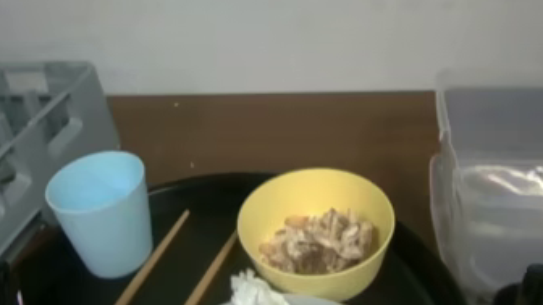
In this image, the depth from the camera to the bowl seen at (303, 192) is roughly 0.46 metres.
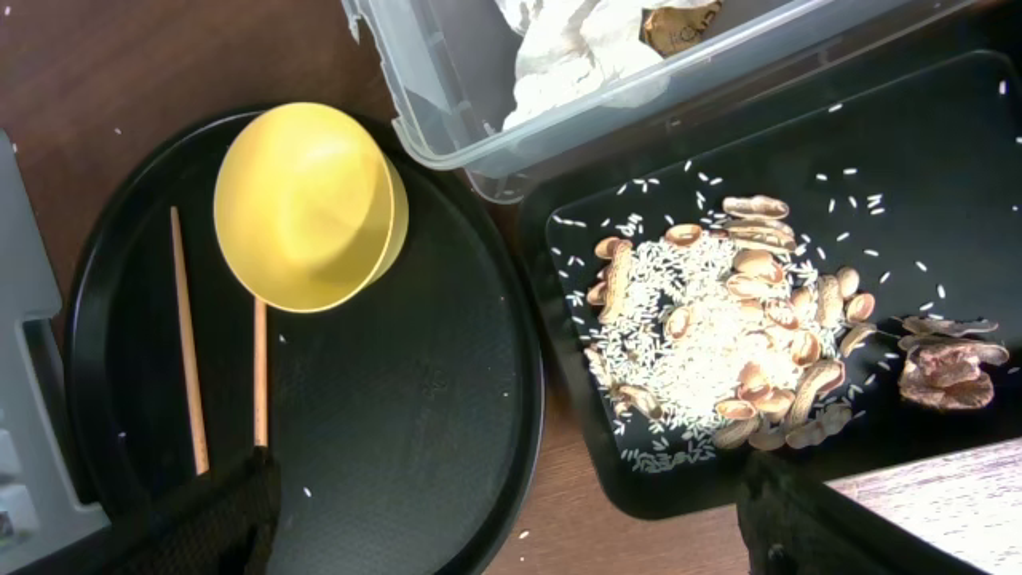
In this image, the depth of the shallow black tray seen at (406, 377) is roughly 0.34 metres.
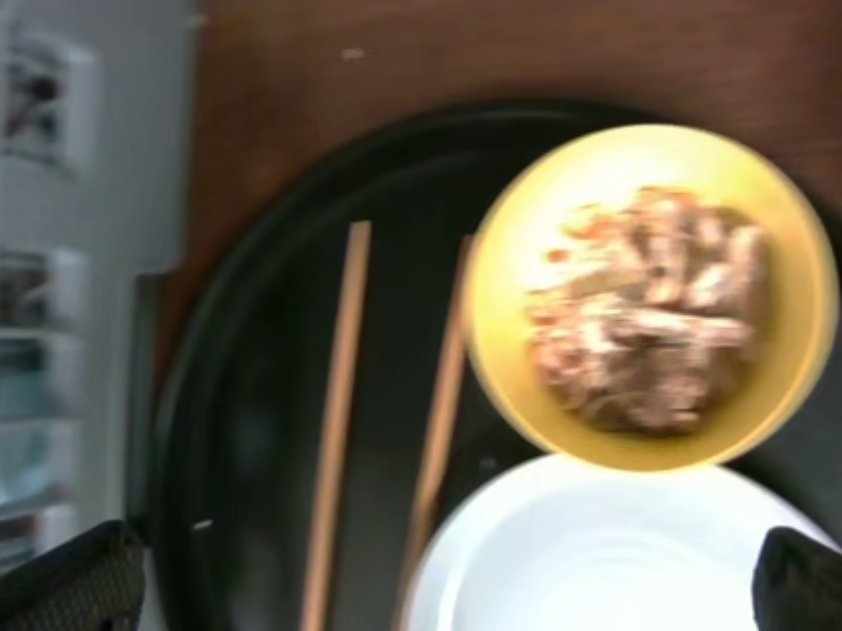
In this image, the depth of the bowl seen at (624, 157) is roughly 0.24 metres.
